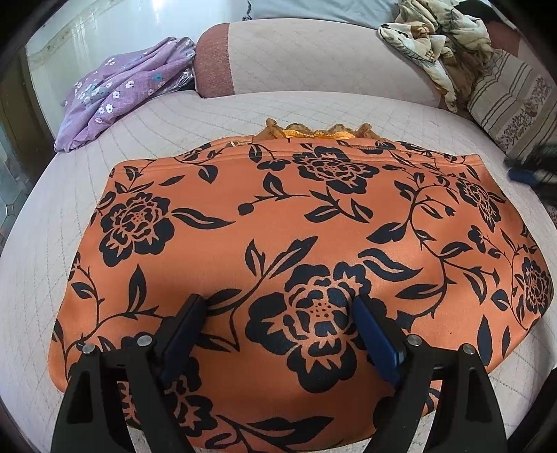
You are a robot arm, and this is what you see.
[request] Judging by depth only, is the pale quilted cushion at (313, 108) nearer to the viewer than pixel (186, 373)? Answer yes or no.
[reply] No.
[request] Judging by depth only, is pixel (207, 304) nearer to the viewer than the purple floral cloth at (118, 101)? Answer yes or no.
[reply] Yes.
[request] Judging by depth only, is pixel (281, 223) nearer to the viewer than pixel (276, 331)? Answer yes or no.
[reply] No.
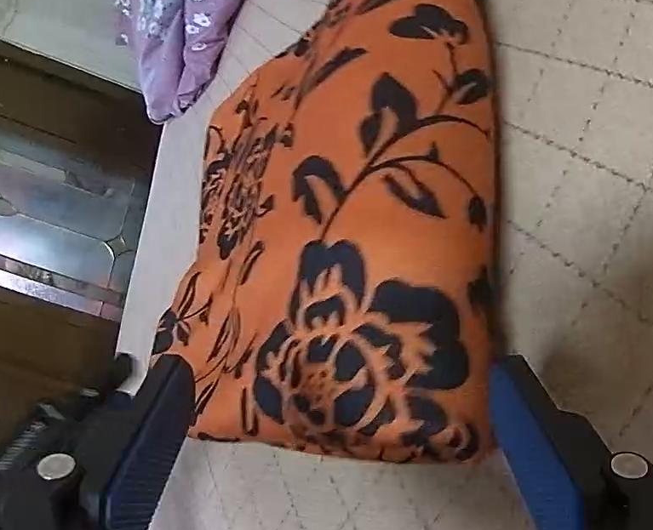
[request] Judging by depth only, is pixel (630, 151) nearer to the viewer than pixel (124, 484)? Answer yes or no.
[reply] No.
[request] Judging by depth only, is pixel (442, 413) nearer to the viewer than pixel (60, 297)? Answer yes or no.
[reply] Yes.
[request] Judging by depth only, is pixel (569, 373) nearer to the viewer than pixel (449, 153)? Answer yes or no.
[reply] Yes.
